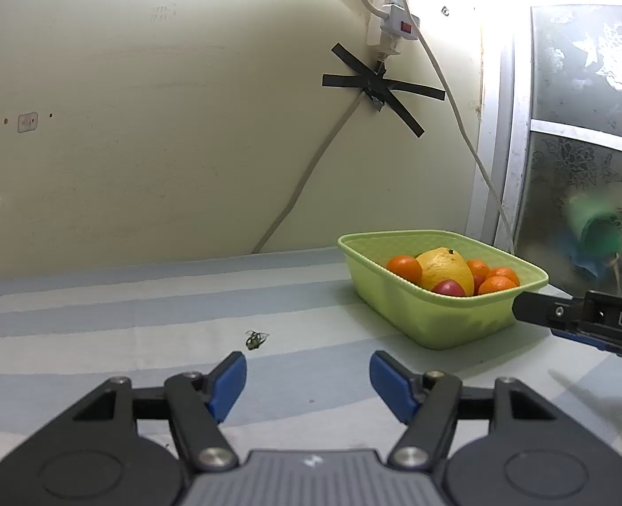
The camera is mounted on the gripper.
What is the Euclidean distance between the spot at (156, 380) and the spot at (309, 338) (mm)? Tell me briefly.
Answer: Going straight from the spot at (156, 380) to the spot at (309, 338) covers 122 mm.
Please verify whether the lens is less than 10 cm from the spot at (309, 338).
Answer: No
